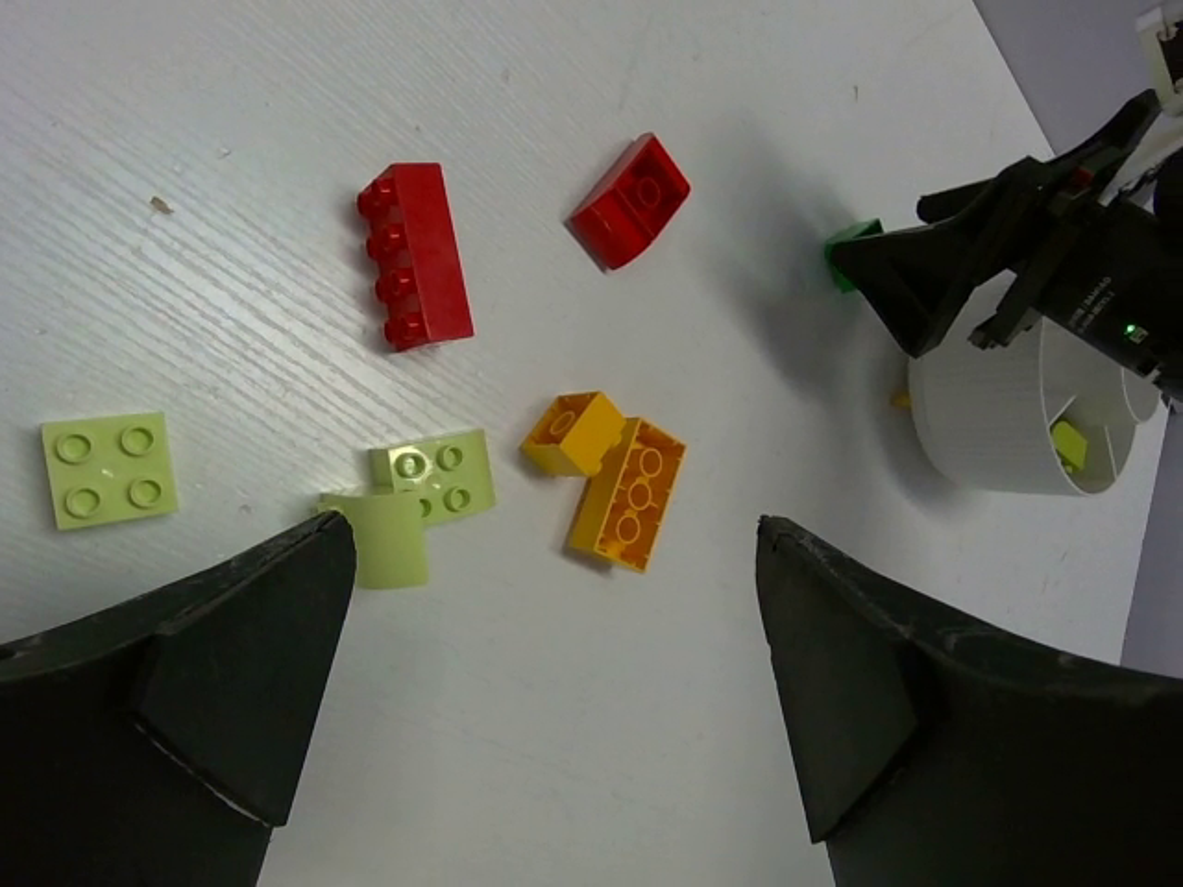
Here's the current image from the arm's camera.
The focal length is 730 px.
Which thirds line would the lime plate at column 111, row 468 have to cross the centre of the frame to reach: right or left?
right
To fix the centring error on the lime plate at column 111, row 468, should the camera be rotated right or left?
left
